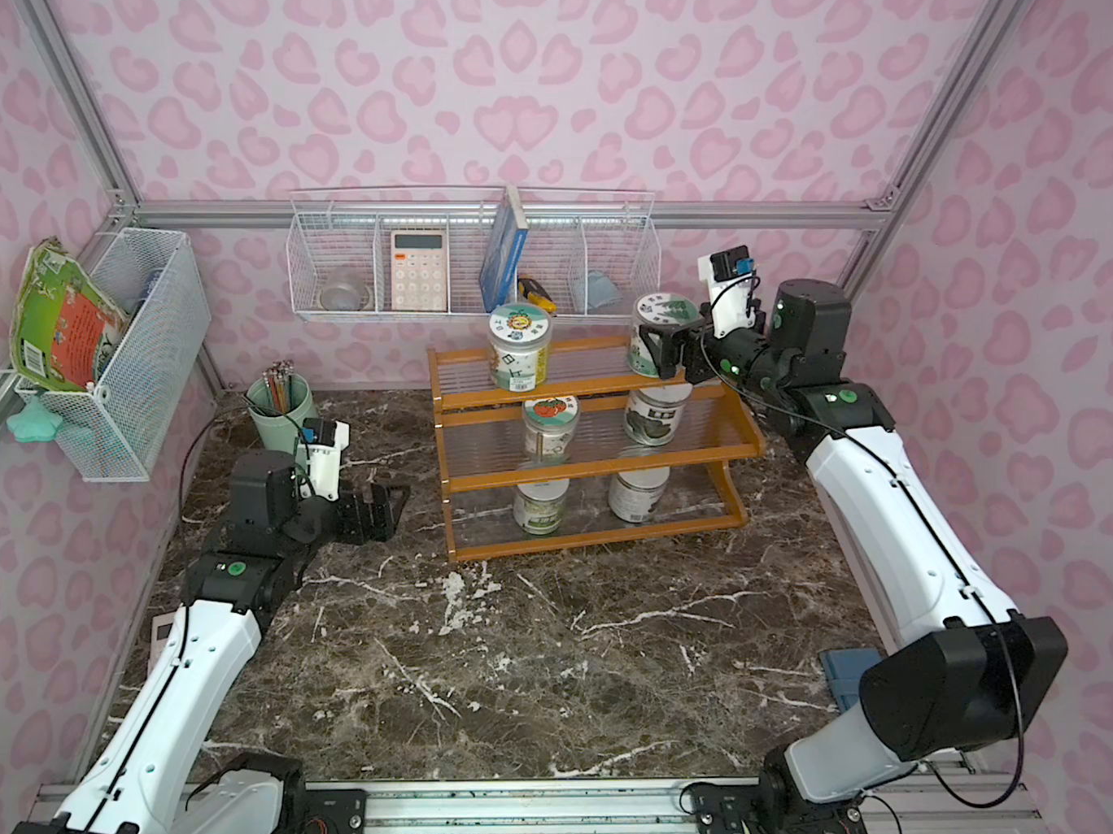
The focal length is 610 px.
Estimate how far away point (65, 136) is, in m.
0.839
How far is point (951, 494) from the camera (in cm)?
89.5
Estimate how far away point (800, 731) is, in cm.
81.5
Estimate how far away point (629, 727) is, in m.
0.824
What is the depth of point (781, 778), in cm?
67.0
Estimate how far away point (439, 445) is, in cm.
90.7
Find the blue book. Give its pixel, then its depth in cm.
(508, 241), 87.3 cm
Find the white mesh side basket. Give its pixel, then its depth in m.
(113, 428), 0.738 m
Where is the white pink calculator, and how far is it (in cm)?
(421, 280), 96.1 cm
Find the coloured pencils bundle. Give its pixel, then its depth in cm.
(278, 375), 100.8 cm
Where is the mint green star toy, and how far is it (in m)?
(34, 422), 0.637 m
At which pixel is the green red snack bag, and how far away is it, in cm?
(65, 331), 75.1 cm
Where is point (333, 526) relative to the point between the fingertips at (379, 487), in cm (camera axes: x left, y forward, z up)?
3.4, -10.9, -3.4
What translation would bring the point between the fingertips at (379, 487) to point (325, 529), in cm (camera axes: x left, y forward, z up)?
4.0, -12.0, -3.6
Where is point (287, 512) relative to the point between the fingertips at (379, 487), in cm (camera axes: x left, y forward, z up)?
6.3, -18.0, -1.0
